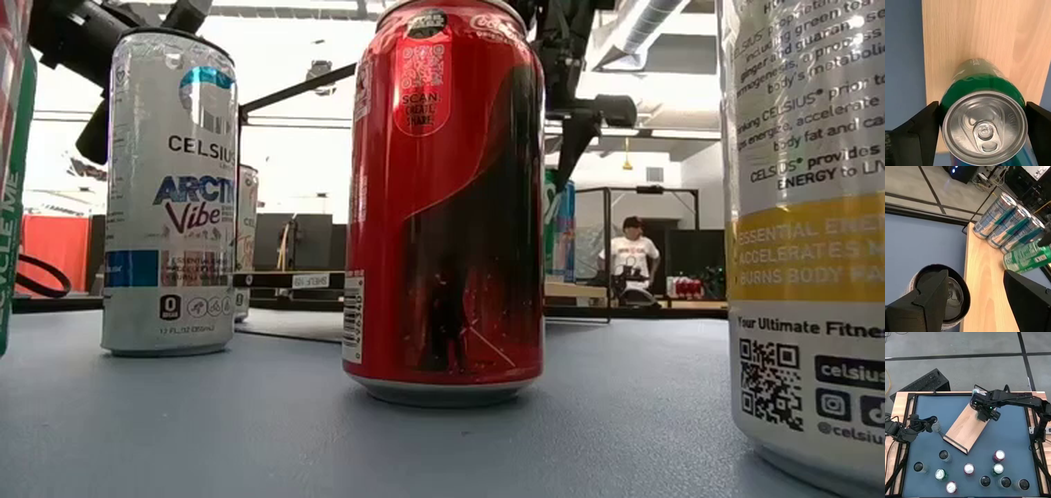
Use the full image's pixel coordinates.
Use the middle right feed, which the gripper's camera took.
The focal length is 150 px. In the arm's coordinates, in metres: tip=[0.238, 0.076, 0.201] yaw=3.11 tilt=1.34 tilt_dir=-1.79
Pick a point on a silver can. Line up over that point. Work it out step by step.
Silver can: at (956, 297)
Spot straight below the gripper: (950, 298)
Error right in the image ≈ 0.006 m
Error up in the image ≈ 0.003 m
Image right, in the arm's axes = (cos(yaw), sin(yaw)) = (cos(3.11), sin(3.11)) = (-1.000, 0.032)
Image up, in the arm's axes = (-sin(yaw), cos(yaw)) = (-0.032, -1.000)
Move = error right × image right + error up × image up = 0.006 × (-1.000, 0.032) + 0.003 × (-0.032, -1.000) = (-0.006, -0.003) m
Target = tip + move = (0.238, 0.076) + (-0.006, -0.003) = (0.232, 0.073) m
Distance to move = √((-0.006)² + (-0.003)²) = 0.007 m
Already lined up (within 0.02 m)? 0.007 < 0.02, so yes
